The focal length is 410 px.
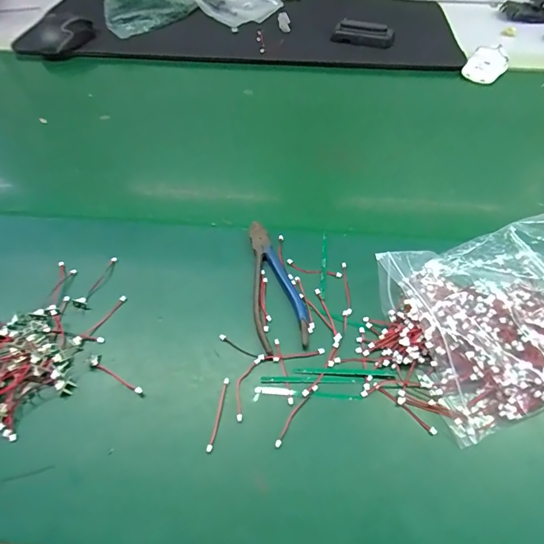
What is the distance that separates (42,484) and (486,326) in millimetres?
375

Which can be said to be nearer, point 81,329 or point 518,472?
point 518,472

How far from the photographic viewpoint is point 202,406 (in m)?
0.333

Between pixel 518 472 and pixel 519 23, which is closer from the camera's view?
pixel 518 472

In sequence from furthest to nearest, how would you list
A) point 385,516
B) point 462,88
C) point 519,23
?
point 519,23 → point 462,88 → point 385,516

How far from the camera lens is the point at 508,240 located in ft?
1.323

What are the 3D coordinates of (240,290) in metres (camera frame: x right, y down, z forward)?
(-0.030, 0.018, 0.393)

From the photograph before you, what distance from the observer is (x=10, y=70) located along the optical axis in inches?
29.01

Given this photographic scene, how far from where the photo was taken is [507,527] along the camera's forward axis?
0.937 feet

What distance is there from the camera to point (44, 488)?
30.6cm

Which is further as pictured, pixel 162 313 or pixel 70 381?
pixel 162 313

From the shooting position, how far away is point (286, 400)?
1.102 ft

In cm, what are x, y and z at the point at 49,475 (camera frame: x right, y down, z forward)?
(-16.8, 15.4, 31.2)

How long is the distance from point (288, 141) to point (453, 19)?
1.652 ft

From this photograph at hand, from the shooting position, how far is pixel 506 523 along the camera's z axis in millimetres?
287

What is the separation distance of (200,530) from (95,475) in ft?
0.297

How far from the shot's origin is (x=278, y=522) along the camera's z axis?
29.0 centimetres

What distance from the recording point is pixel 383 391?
33.9 cm

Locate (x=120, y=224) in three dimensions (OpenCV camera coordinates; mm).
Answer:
(-167, -52, 449)

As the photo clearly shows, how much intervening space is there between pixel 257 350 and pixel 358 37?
0.645 metres

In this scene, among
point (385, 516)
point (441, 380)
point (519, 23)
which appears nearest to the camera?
point (385, 516)

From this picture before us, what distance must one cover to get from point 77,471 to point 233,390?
130 millimetres

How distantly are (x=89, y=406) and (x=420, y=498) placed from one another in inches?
10.55
